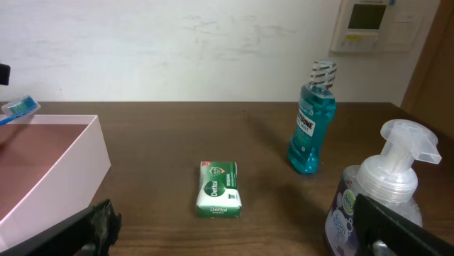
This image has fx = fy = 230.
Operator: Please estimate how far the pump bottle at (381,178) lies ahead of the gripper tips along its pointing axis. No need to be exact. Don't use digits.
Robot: nine centimetres
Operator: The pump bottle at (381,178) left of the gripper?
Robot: no
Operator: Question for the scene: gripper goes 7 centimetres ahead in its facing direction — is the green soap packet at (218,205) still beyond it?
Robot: yes
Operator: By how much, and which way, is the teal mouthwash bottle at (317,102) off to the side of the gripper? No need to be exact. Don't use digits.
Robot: thirteen centimetres to the right
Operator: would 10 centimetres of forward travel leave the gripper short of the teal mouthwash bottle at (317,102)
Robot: yes
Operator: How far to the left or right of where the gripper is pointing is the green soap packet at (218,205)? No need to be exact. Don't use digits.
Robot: one centimetre to the left
